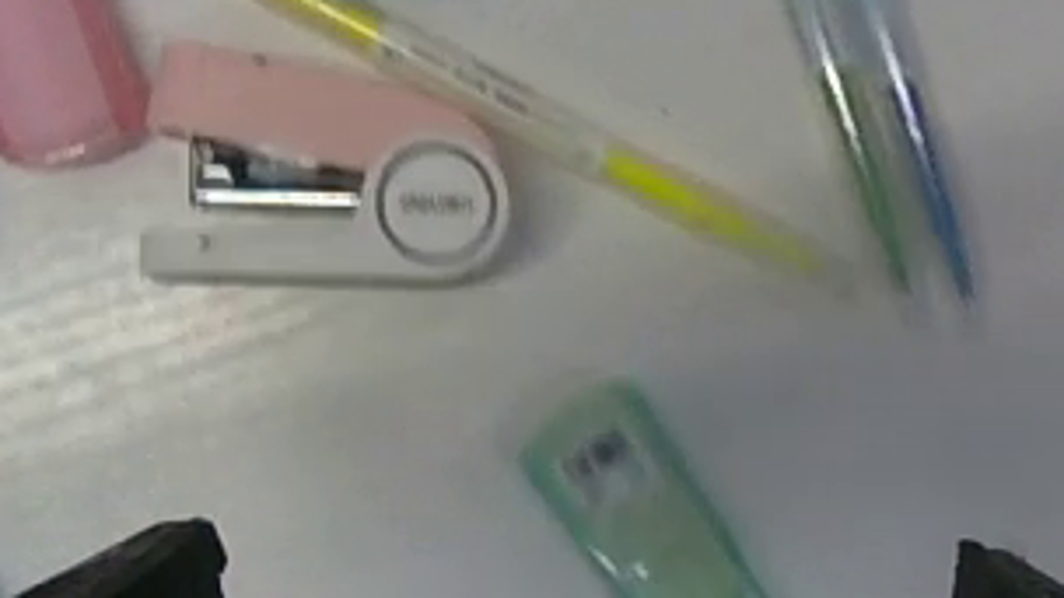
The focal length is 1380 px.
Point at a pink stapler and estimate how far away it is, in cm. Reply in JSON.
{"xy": [337, 176], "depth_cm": 24.0}
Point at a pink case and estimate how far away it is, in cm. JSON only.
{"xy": [50, 61], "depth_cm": 24.1}
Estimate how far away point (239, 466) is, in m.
0.262
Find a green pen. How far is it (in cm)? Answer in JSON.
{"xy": [845, 89], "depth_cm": 27.1}
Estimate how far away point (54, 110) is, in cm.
24.2
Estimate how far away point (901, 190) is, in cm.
27.3
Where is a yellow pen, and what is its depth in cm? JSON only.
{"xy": [425, 61], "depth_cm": 25.4}
